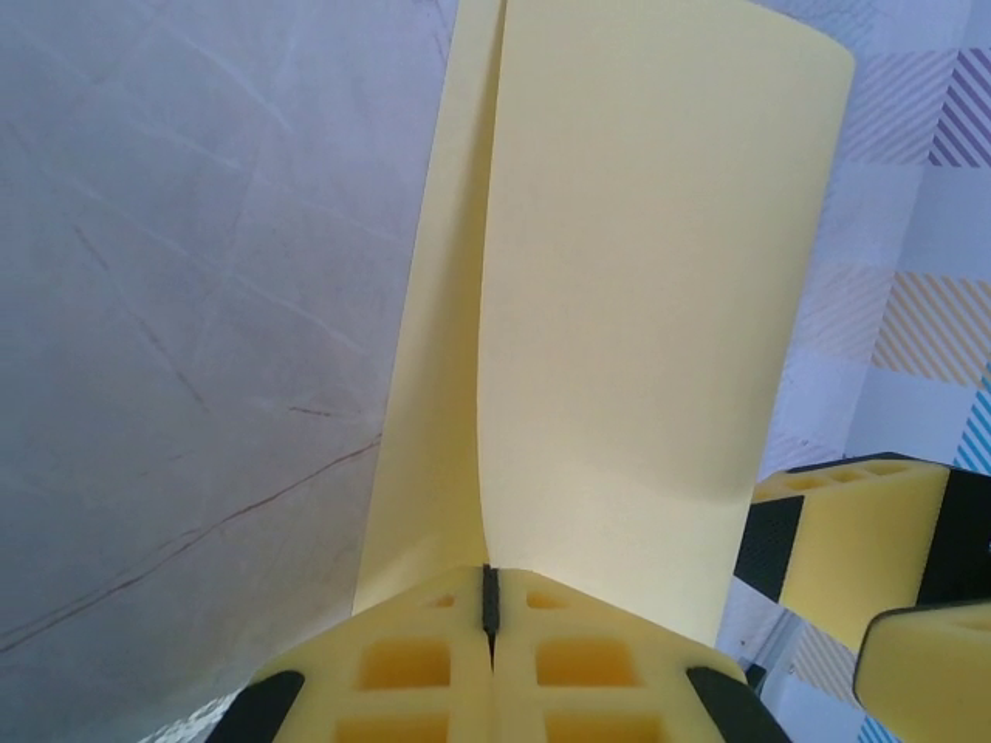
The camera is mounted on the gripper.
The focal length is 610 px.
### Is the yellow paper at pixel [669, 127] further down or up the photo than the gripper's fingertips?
up

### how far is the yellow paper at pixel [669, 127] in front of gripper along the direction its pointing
5.0 centimeters

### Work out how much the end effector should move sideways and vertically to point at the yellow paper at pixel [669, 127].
3.2 centimeters right, 6.4 centimeters up

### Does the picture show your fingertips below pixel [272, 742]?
no

